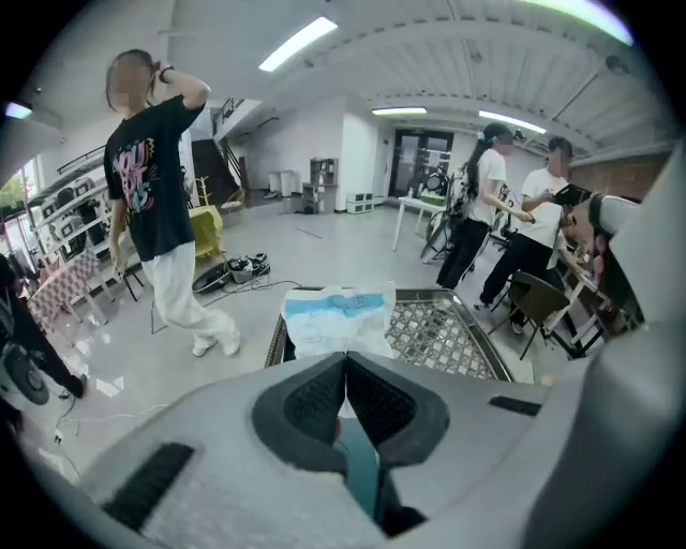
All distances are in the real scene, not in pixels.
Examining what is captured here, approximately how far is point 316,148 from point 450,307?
4572 mm

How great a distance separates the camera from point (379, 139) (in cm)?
385.4

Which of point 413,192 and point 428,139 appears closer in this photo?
point 413,192

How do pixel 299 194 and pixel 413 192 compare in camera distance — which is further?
pixel 299 194

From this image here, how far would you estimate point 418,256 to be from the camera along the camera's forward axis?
7.519ft

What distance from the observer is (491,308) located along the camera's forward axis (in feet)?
4.55

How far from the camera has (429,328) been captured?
46.5 cm

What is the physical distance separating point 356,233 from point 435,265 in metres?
1.49

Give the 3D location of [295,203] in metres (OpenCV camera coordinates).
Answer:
(-1.249, -1.841, 3.979)

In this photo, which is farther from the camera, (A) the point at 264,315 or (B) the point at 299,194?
(B) the point at 299,194

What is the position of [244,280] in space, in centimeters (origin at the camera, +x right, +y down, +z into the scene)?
(-102.2, 7.7, 154.2)

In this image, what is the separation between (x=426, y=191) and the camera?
185.2 centimetres

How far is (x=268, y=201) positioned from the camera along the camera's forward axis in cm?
393.3

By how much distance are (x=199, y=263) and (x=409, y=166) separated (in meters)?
6.03

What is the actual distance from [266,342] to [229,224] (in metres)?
3.10

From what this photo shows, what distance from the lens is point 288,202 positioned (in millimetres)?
3863

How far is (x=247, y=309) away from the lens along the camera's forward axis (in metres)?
1.28

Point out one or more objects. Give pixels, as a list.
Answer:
- packet (337, 318)
- box (362, 472)
- black shirt (149, 181)
